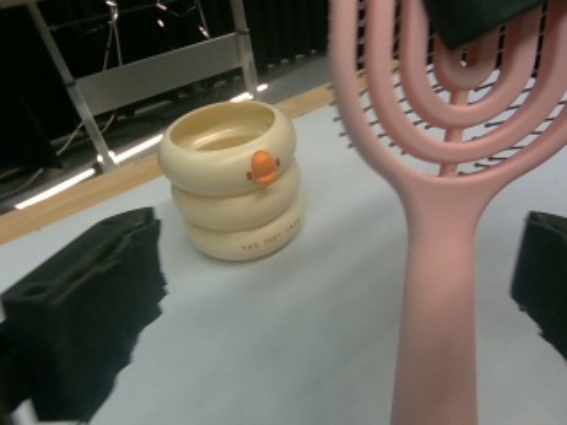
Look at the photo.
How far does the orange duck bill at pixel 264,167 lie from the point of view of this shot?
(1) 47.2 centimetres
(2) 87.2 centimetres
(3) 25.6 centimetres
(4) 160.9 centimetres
3
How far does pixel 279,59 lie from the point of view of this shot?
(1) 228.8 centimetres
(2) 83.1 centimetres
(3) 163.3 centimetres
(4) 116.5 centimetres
1
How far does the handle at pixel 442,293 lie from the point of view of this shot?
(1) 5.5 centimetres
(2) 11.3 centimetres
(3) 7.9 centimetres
2
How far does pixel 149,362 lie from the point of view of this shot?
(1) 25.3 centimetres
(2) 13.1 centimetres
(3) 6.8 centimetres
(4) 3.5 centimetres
1
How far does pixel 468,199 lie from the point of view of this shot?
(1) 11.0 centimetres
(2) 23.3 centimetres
1
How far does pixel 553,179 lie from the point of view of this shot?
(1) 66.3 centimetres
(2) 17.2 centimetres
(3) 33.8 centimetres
3
